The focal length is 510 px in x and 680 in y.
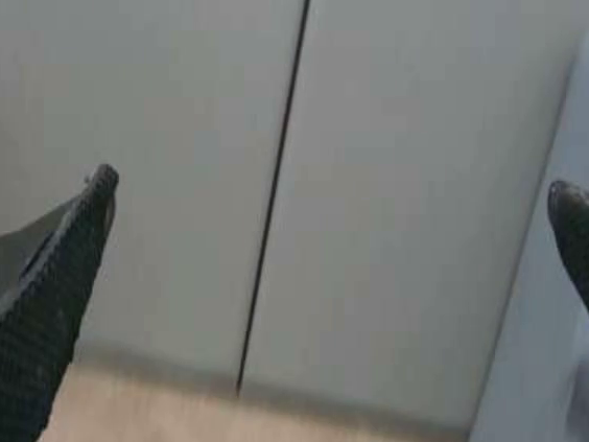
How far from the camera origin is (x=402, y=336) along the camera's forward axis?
0.839 metres

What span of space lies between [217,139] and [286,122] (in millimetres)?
103

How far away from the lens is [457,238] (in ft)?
2.625

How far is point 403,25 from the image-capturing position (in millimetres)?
723

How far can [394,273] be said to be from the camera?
0.811 m

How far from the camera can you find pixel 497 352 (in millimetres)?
820

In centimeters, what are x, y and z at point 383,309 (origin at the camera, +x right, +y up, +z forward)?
(14.5, -10.8, 82.6)

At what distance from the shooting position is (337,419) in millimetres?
859

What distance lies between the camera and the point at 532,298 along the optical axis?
29.38 inches

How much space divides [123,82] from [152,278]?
0.229 m

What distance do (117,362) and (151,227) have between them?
18.4 cm

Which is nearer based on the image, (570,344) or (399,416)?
(570,344)

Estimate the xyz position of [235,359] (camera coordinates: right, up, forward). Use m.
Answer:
(-0.096, -0.170, 0.838)

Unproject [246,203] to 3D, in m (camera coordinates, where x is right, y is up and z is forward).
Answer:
(-0.072, 0.020, 0.775)

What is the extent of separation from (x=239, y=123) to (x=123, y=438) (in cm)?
36.7

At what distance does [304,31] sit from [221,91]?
13.5 cm

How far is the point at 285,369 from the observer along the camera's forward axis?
0.847 meters

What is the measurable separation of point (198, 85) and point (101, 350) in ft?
1.178

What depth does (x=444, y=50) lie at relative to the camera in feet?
2.404
